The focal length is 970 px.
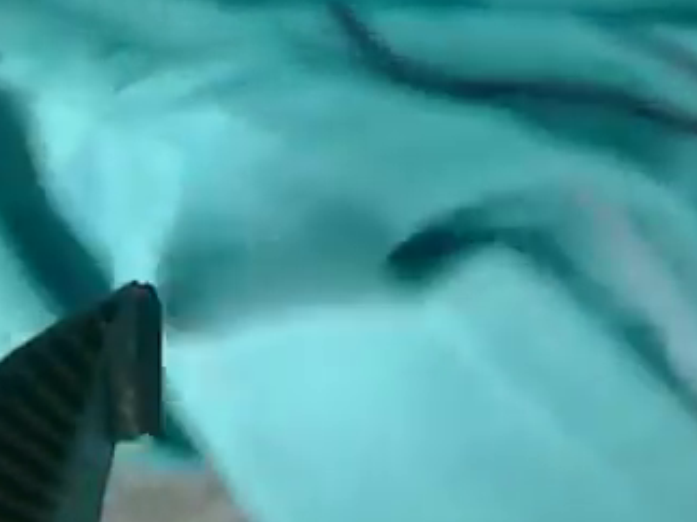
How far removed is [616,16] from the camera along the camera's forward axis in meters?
0.130

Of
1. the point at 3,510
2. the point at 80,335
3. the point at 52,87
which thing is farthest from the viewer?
the point at 52,87

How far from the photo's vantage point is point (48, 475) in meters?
0.097

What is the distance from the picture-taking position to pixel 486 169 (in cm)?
13.6

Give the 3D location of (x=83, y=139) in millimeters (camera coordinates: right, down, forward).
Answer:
(-40, -18, 142)

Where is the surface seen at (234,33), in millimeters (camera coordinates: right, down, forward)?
(-16, -32, 134)

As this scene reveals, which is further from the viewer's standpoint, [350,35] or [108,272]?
[108,272]

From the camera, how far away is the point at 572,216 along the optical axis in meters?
0.140

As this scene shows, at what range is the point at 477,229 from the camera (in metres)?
0.141

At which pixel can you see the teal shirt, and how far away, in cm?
[497, 74], 13.6 cm

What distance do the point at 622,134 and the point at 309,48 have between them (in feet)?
0.147

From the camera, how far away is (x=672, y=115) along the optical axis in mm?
138

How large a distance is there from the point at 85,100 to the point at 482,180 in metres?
0.058

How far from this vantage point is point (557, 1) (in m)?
0.130

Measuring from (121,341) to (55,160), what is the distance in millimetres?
43

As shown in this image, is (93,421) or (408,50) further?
(408,50)

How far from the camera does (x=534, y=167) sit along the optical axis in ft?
0.443

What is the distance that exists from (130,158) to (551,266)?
6.3cm
